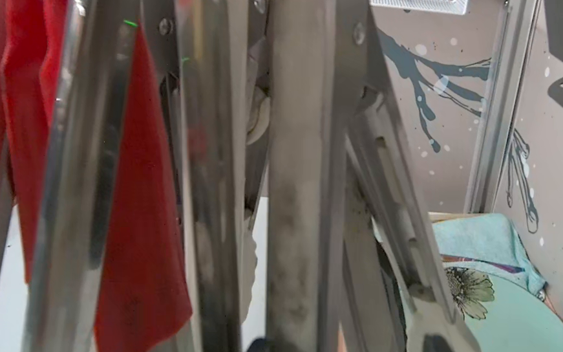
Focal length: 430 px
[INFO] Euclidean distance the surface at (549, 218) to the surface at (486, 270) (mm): 102
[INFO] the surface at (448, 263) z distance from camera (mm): 561
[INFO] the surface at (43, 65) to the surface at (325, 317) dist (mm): 79
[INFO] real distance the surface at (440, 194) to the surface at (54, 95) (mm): 733
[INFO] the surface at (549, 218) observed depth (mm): 527
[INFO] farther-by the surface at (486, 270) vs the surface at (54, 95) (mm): 448
